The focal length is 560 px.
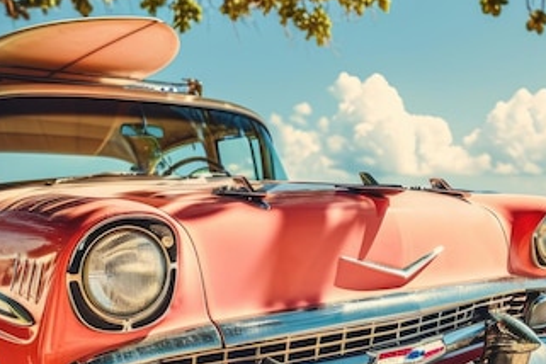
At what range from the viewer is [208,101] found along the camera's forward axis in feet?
10.3

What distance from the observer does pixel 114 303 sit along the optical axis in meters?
1.52

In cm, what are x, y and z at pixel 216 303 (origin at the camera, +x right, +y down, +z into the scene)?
(-15, 35, 163)

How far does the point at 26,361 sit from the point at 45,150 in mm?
1406

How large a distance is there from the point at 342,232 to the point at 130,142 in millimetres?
1404

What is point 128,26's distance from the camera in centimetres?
313

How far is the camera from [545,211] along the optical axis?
94.3 inches

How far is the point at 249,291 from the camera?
1.69m

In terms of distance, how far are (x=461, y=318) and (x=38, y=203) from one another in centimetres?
156

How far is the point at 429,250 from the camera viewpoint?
81.5 inches

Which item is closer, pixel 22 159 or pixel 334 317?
pixel 334 317

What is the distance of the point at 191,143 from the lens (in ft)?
9.95

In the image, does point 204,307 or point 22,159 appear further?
point 22,159

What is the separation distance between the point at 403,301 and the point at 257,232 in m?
0.58

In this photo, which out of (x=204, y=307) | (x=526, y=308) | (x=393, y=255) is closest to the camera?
(x=204, y=307)

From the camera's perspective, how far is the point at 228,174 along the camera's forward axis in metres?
2.95

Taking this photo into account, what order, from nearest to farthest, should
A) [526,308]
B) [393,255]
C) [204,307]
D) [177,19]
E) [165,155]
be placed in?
[204,307] → [393,255] → [526,308] → [165,155] → [177,19]

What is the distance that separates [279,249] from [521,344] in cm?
105

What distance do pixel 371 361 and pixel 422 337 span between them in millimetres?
310

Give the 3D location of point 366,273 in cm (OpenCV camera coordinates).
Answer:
(32, 31, 188)

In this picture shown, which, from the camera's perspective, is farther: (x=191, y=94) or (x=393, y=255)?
(x=191, y=94)

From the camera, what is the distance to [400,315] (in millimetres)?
1864
